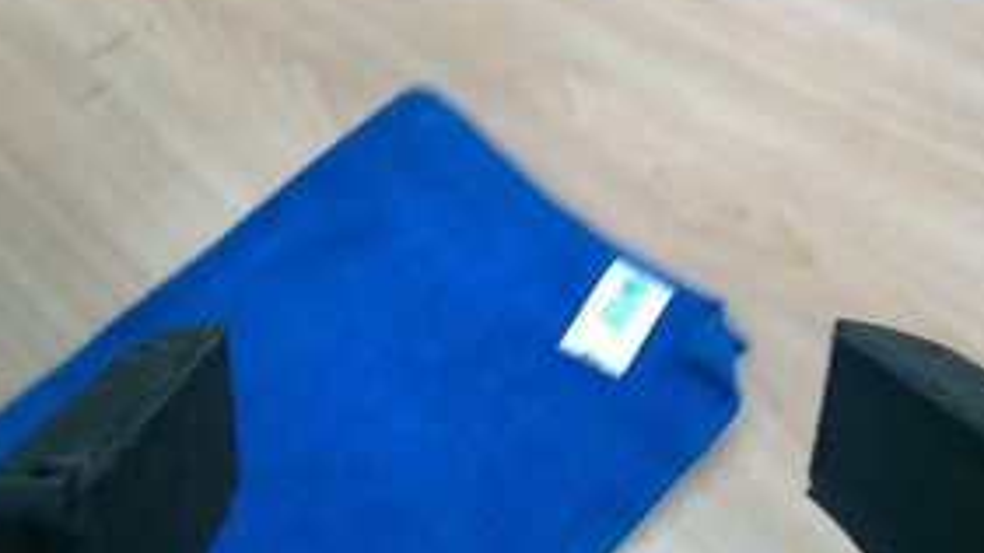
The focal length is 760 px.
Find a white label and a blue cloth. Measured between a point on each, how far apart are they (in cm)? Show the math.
White label: pixel (604, 337), depth ≈ 22.2 cm
Blue cloth: pixel (460, 463), depth ≈ 20.8 cm
Offset across the image ≈ 5.4 cm
Depth offset = 22.2 − 20.8 = 1.4 cm
Distance = √(offset across the image² + depth offset²) = √(5.4² + 1.4²) = 5.6 cm
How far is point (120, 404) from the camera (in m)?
0.076
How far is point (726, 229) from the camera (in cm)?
25.1
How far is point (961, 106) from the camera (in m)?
0.274
